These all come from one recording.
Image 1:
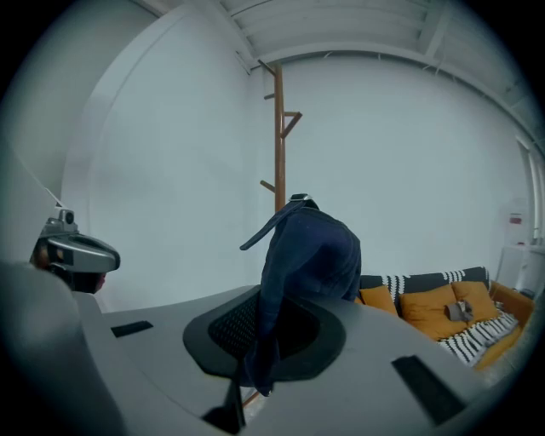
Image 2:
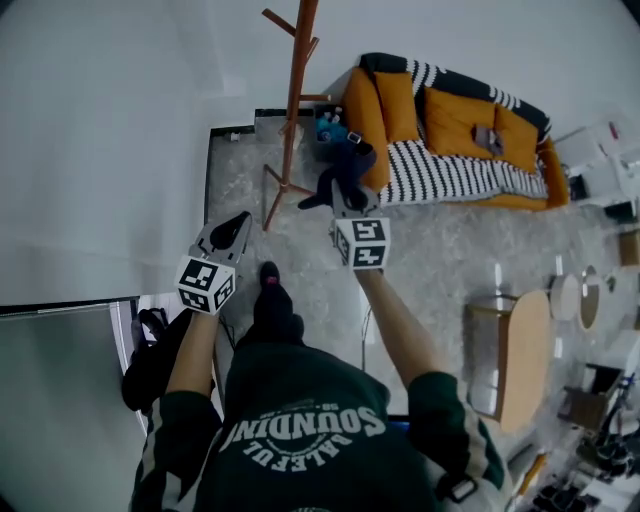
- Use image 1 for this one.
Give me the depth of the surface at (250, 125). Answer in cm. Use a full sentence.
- The surface at (250, 125) sits 93.2 cm from the camera.
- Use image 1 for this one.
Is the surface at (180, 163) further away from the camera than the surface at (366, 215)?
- no
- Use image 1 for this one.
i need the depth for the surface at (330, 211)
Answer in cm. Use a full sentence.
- The range from the camera to the surface at (330, 211) is 81.4 cm.
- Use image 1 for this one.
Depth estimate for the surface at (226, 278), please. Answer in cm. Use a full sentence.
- The distance between the lens and the surface at (226, 278) is 81.1 cm.
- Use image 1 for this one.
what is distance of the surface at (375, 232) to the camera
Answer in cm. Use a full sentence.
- The depth of the surface at (375, 232) is 72.0 cm.
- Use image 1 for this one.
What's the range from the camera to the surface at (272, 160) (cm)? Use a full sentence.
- Along the camera's viewing axis, the surface at (272, 160) is 90.2 cm out.
